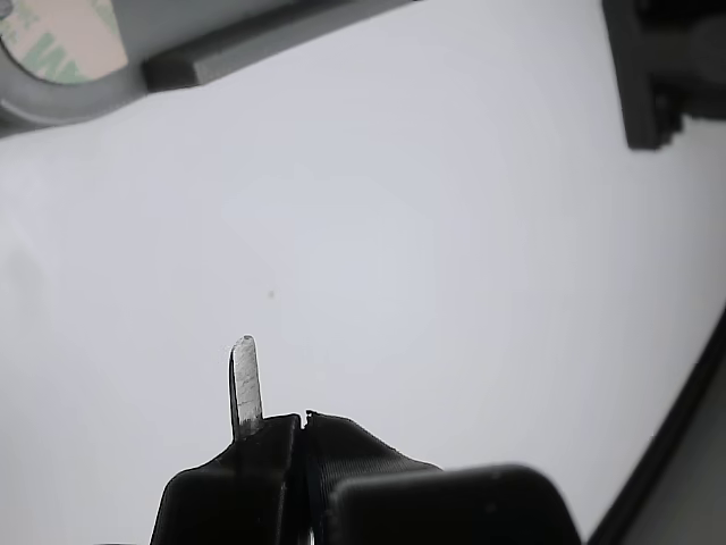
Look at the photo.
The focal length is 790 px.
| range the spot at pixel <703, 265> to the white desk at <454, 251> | 16.0 inches. |
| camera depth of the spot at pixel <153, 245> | 9.5 inches. |
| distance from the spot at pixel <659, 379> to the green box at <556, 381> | Can't see any green box. |
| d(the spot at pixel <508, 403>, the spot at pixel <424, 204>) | 5.3 inches. |
